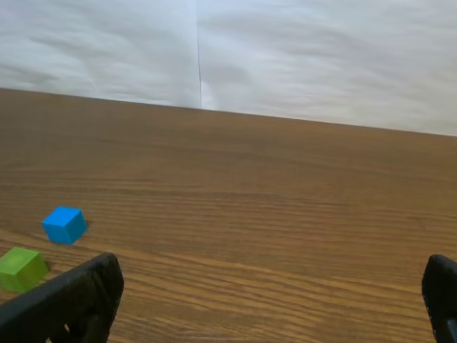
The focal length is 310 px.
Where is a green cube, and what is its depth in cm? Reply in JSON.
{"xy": [18, 271], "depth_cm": 26.0}
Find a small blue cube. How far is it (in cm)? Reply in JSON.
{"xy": [65, 224], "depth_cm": 31.5}
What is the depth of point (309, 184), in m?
0.442
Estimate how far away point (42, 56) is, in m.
0.639
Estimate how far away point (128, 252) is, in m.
0.318
